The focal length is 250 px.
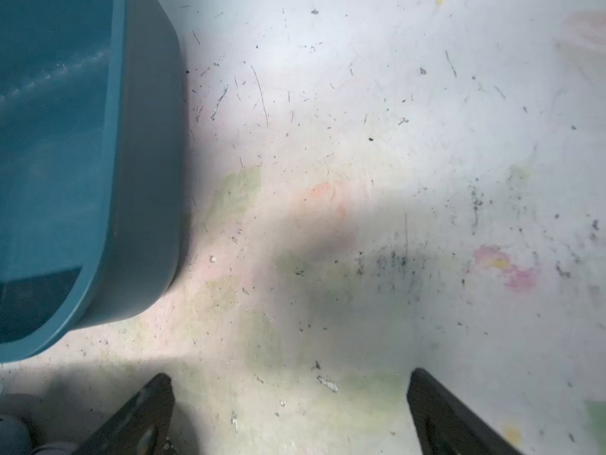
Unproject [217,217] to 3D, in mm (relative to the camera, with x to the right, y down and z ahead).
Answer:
(-59, -6, 171)

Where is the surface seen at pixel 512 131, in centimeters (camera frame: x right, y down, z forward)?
(10.9, -4.7, 14.6)

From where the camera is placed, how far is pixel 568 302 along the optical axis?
0.411 feet

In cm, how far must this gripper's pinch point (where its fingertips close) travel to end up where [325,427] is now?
6.2

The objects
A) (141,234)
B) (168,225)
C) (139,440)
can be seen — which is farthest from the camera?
(168,225)

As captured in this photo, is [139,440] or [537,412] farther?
[537,412]

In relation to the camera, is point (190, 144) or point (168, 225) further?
point (190, 144)

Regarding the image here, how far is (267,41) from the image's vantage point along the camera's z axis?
0.635ft

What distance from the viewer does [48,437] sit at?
0.538 ft

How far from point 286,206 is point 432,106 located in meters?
0.101

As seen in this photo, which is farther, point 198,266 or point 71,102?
point 71,102

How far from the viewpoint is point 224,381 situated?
14.8 cm

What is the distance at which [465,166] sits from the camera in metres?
0.147

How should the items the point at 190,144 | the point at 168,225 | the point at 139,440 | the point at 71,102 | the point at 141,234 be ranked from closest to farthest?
the point at 139,440 < the point at 141,234 < the point at 168,225 < the point at 190,144 < the point at 71,102

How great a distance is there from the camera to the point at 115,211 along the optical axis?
103 millimetres

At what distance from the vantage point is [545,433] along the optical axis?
117 mm

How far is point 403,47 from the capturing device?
0.170 m

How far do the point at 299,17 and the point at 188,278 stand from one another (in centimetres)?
19.3

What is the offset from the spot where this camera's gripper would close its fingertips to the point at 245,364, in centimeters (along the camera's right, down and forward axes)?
(-2.7, 2.3, 5.4)

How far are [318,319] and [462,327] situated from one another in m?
0.070

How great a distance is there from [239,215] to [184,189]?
0.050 metres

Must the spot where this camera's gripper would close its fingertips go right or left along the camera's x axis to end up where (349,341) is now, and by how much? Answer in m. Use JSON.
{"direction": "right", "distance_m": 0.032}

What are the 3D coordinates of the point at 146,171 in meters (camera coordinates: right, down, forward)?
(-0.081, -0.027, 0.126)

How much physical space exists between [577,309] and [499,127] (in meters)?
0.089

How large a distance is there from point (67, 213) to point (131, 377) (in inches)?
5.44

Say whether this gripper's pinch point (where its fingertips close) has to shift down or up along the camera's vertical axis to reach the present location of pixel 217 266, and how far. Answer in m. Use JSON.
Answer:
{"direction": "up", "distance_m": 0.028}

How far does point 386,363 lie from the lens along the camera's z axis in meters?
0.134
